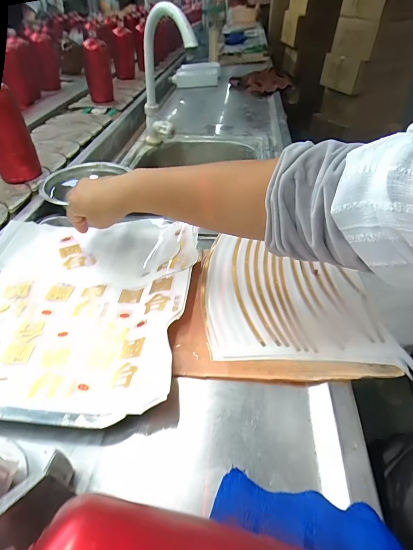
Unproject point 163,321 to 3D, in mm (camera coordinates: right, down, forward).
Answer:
(-49, 54, 365)

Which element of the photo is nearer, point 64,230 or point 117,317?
point 117,317

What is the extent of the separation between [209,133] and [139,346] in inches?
30.64

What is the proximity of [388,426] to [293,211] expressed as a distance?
0.40 metres

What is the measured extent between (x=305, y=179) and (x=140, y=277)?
259 millimetres

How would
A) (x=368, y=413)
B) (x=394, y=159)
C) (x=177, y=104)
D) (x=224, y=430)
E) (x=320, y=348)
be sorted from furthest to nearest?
(x=177, y=104), (x=368, y=413), (x=320, y=348), (x=224, y=430), (x=394, y=159)

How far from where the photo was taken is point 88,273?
461 millimetres

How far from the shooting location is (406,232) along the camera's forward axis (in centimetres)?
21.1

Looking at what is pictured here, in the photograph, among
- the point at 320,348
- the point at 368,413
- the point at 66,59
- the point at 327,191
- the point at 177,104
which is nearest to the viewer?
the point at 327,191

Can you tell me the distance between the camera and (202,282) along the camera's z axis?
442 mm

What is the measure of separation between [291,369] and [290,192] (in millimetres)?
181

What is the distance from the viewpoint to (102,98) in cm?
114.2

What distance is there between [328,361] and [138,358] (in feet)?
0.66

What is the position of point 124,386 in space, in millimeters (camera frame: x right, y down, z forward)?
(-80, 110, 314)

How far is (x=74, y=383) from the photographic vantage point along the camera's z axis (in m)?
0.33

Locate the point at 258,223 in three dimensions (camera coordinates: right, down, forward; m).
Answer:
(0.055, -0.055, 0.338)

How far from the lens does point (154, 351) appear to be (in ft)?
1.10

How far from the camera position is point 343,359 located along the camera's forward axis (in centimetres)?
34.0

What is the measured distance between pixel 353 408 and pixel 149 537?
9.51 inches

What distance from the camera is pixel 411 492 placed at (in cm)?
23.0

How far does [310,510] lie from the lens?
213 millimetres

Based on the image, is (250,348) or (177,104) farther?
(177,104)

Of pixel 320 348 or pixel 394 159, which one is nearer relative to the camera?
pixel 394 159
